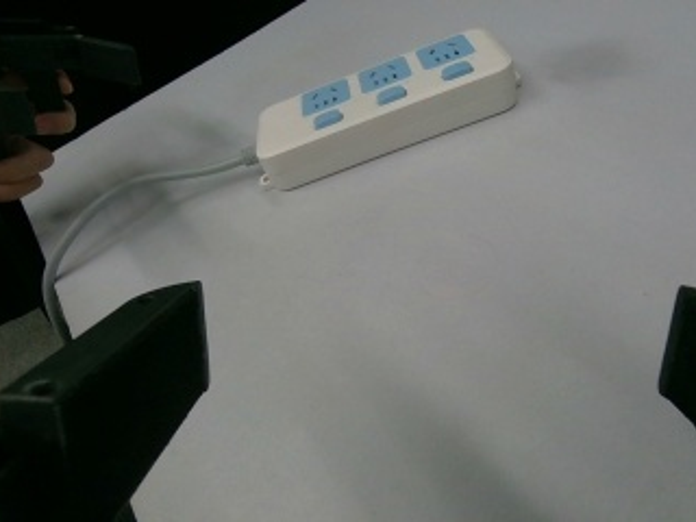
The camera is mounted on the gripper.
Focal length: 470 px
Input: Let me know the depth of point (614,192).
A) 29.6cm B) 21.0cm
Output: B
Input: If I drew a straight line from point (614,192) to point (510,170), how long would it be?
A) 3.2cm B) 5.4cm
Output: B
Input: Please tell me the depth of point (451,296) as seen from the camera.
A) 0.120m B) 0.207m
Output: B
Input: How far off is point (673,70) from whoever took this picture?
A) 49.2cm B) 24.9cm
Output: B
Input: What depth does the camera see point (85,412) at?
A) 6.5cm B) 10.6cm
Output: A
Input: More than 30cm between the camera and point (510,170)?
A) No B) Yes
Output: A
